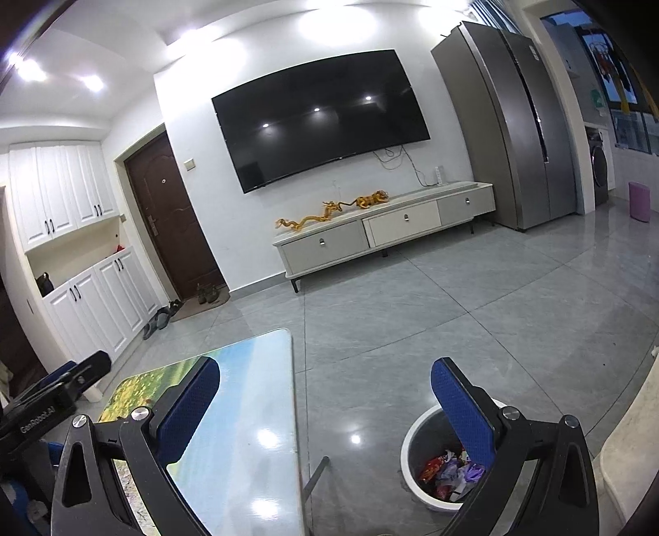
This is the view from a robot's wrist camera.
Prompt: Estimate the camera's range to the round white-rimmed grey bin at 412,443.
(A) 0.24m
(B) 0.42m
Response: (B)

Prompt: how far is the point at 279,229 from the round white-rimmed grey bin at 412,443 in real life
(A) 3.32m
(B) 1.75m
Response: (B)

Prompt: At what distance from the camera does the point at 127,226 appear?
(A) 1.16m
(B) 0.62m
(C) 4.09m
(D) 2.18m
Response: (D)

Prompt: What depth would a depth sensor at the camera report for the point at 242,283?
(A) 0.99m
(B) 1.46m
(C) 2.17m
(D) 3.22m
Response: (C)

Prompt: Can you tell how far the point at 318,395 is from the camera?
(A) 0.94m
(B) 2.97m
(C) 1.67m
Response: (A)

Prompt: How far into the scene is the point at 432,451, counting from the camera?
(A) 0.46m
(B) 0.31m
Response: (A)

